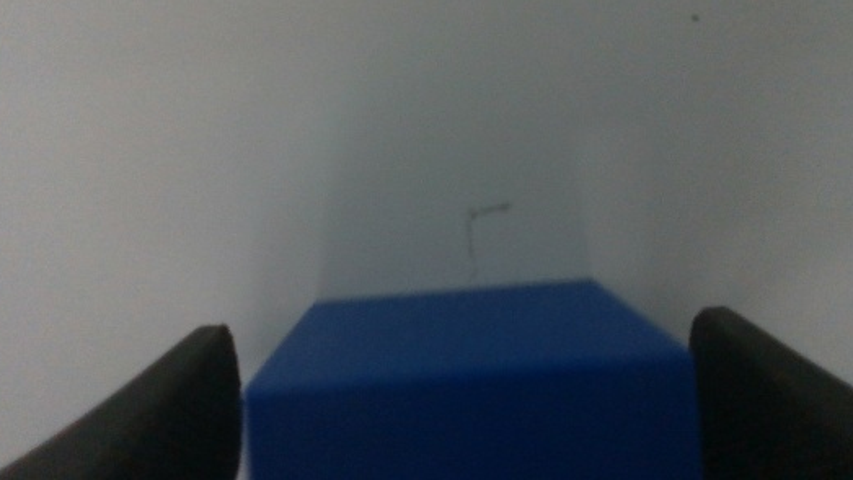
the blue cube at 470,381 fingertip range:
1.6 cm
